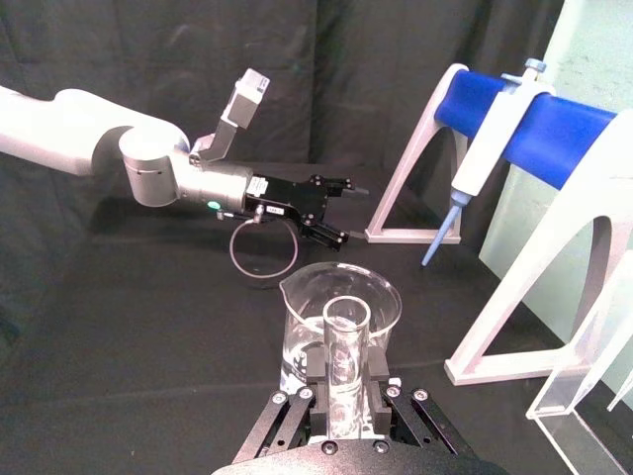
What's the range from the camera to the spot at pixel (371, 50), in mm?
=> Roughly 821 millimetres
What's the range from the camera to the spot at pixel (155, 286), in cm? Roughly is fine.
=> Roughly 48 centimetres
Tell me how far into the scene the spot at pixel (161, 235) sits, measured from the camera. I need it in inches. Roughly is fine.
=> Roughly 23 inches
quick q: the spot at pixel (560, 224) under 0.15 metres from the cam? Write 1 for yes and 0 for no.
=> 0
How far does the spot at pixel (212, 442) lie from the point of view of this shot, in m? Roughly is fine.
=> Roughly 0.32 metres
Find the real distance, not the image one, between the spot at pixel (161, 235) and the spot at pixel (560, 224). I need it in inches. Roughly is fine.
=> Roughly 20 inches
